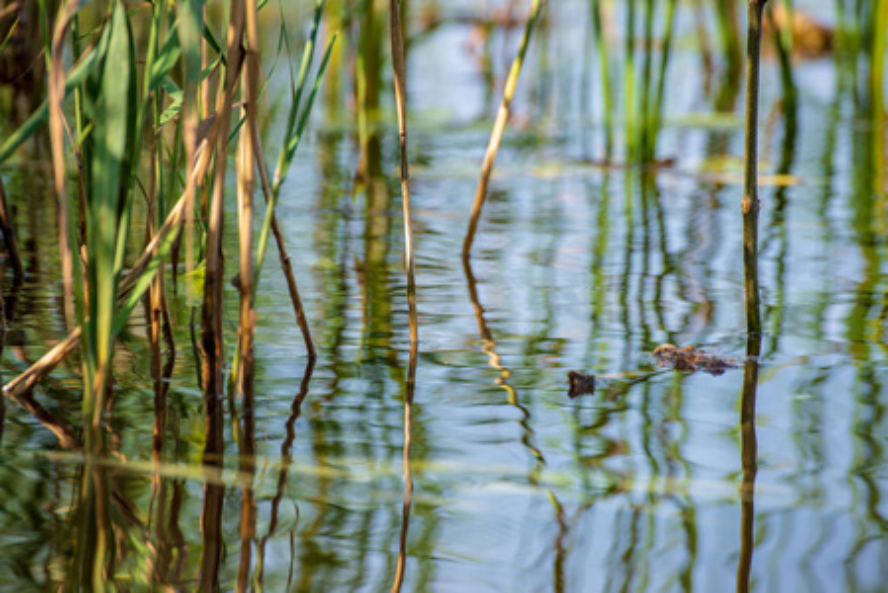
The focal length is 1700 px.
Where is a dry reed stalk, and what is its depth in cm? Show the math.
Pixel: (283, 248)
Opposite edges: (252, 127), (311, 358)
Apparent span = sqrt((311 - 252)^2 + (358 - 127)^2) = 238 px
Physical span ≈ 22.0 cm
Depth = focal length * physical span / apparent span = 1700 * 22.0 / 238 = 157.1 cm
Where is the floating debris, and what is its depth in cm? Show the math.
Pixel: (693, 360)
Opposite edges: (653, 352), (736, 366)
Apparent span = sqrt((736 - 653)^2 + (366 - 352)^2) = 84 px
Physical span ≈ 8.0 cm
Depth = focal length * physical span / apparent span = 1700 * 8.0 / 84 = 161.9 cm
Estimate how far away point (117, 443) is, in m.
1.390
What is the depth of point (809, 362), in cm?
163.2
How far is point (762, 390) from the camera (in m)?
1.550
